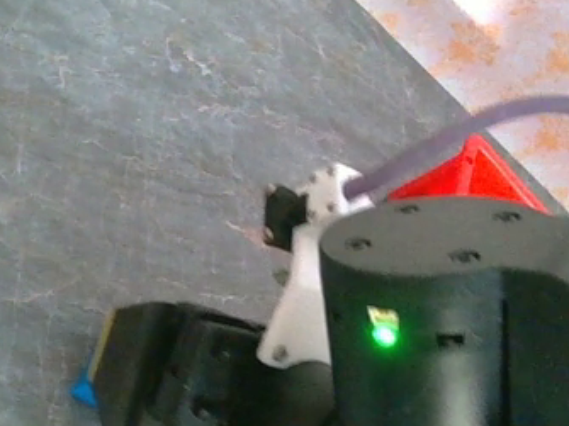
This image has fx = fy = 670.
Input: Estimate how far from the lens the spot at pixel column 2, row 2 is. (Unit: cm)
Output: The camera is 37.8 centimeters from the spot at pixel column 2, row 2.
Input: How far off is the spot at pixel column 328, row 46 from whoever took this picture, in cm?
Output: Close to 57.8 centimeters.
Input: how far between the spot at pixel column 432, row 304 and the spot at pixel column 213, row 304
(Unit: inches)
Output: The distance is about 10.1 inches.
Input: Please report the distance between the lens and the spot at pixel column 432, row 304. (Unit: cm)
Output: The spot at pixel column 432, row 304 sits about 14.3 centimeters away.
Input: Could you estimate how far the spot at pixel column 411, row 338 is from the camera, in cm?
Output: Looks like 14.6 centimeters.
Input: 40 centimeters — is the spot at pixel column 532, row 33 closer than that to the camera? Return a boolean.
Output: false
